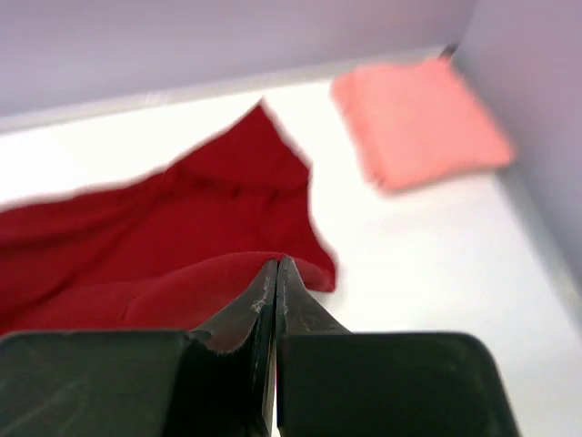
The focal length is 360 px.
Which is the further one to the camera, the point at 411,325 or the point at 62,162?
the point at 62,162

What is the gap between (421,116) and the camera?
543 mm

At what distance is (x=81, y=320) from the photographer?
42.6 centimetres

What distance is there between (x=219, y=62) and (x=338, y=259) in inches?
14.63

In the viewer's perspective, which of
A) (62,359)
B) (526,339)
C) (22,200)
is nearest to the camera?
(62,359)

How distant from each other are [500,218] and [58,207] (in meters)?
0.627

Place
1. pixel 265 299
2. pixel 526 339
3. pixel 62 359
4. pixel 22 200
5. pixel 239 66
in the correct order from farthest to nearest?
pixel 239 66 > pixel 22 200 > pixel 526 339 > pixel 265 299 > pixel 62 359

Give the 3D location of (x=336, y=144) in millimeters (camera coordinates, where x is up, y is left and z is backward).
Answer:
(119, -67, -559)

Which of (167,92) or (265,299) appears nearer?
(265,299)

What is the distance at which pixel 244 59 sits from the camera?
58.5cm

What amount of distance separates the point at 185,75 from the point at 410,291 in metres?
0.481

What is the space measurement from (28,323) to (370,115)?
1.752 feet

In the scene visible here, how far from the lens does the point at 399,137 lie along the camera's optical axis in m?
0.525

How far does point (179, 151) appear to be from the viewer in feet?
1.803

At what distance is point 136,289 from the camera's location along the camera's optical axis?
1.464 feet

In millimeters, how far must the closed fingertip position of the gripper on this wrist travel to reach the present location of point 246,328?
70

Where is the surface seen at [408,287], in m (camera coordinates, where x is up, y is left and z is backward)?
(-0.085, -0.149, -0.462)

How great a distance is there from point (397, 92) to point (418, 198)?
17.8 centimetres

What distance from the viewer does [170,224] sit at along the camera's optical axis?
489 millimetres

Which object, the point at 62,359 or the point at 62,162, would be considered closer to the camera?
the point at 62,359

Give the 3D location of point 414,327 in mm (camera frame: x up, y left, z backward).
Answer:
(-130, -149, -440)

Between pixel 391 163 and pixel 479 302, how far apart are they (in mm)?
215

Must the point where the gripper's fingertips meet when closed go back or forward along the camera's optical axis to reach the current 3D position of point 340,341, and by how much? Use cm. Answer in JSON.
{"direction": "back", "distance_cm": 11.6}

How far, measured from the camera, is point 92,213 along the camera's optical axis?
498 millimetres

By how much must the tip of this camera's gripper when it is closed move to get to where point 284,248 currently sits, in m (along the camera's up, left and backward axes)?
(-0.017, 0.006, -0.327)

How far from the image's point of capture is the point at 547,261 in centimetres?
48.5

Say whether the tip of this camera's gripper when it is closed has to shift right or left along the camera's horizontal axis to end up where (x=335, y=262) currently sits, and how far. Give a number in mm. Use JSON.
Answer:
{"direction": "right", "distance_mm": 61}
